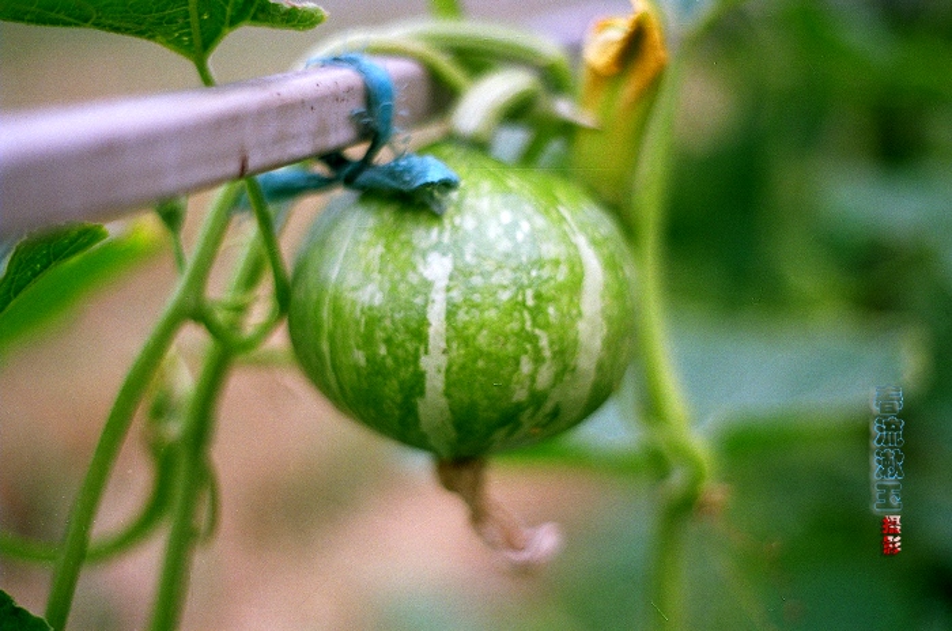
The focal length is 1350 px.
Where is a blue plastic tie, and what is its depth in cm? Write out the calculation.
Pixel: (365, 172)
Edge pixels: (261, 174), (457, 177)
Apparent size = √((457 - 261)² + (177 - 174)²) = 196 px
Real size ≈ 4.7 cm
Depth = focal length × real size / apparent size = 1350 × 4.7 / 196 = 32.4 cm
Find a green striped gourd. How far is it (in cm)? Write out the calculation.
Pixel: (465, 309)
Edge pixels: (289, 320), (631, 298)
Apparent size = √((631 - 289)² + (320 - 298)²) = 343 px
Real size ≈ 8.3 cm
Depth = focal length × real size / apparent size = 1350 × 8.3 / 343 = 32.7 cm
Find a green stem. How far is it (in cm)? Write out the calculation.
Pixel: (199, 456)
Edge pixels: (158, 630), (250, 241)
Apparent size = √((250 - 158)² + (630 - 241)²) = 400 px
Real size ≈ 10.9 cm
Depth = focal length × real size / apparent size = 1350 × 10.9 / 400 = 36.8 cm
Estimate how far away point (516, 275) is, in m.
0.32
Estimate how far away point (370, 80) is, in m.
0.32
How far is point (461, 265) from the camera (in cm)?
32.2
